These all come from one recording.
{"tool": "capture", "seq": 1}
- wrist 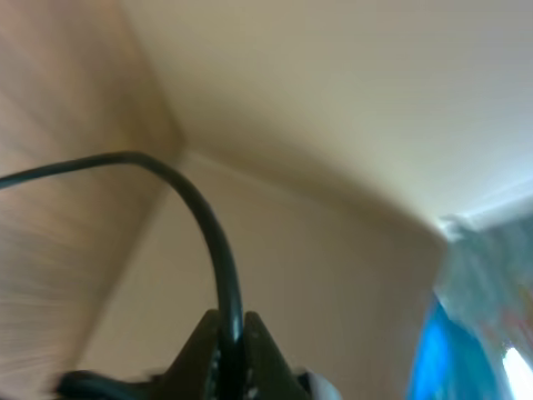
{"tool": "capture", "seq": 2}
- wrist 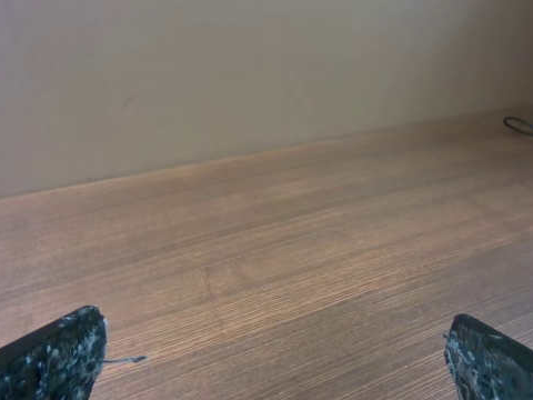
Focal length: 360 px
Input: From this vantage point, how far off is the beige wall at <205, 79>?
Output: Around 57.9 cm
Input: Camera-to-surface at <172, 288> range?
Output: Around 36.8 cm
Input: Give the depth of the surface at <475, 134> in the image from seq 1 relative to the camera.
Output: Around 57.0 cm
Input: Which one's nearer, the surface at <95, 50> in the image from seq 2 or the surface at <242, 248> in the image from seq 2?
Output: The surface at <242, 248> in the image from seq 2
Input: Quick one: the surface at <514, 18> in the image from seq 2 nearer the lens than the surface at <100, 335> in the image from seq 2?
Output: No
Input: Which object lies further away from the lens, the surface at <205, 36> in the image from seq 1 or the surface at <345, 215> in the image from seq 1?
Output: The surface at <345, 215> in the image from seq 1
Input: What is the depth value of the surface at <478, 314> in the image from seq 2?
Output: Around 31.9 cm
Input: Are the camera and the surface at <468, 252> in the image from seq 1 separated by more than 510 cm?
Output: No
